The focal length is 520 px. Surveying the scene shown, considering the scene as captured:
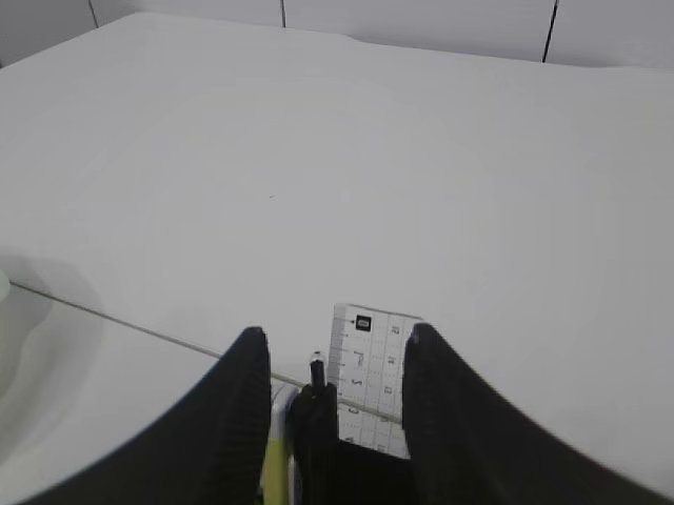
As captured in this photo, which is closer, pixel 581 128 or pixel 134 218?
pixel 134 218

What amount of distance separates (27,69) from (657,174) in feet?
2.575

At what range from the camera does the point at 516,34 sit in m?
0.690

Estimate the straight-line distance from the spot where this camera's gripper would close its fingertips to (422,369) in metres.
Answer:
0.029

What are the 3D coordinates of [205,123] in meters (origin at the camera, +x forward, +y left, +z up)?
(0.581, 0.149, 0.123)

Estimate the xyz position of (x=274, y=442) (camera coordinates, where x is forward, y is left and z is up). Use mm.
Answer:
(161, 20, -65)

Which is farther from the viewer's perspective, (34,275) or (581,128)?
(581,128)

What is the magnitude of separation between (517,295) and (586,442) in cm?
10.8

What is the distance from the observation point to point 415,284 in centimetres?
37.2

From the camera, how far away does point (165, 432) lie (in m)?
0.076

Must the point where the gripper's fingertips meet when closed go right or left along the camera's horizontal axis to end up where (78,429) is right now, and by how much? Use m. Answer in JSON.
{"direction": "left", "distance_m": 0.147}

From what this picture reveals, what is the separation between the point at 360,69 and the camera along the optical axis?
2.247 ft

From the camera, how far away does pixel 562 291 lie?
1.185 ft

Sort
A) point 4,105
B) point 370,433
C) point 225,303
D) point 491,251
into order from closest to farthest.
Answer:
point 370,433
point 225,303
point 491,251
point 4,105

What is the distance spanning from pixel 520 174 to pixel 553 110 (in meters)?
0.140

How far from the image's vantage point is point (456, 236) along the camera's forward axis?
0.413 m

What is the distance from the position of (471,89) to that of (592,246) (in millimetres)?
292

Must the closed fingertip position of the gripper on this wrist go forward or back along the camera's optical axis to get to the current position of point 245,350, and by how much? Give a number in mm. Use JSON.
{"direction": "back", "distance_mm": 19}

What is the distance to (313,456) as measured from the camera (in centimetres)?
16.4

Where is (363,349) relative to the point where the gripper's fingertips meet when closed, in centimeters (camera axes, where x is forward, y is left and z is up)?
(4.3, -0.9, -1.2)

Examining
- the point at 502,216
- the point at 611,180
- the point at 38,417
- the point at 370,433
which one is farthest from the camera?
the point at 611,180

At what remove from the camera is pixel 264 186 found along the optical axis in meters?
0.479

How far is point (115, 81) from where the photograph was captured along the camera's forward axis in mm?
685

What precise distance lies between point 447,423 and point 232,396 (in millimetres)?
35

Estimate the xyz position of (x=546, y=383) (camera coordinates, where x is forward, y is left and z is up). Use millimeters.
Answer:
(306, -122, -89)

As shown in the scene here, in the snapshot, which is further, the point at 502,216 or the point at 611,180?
the point at 611,180
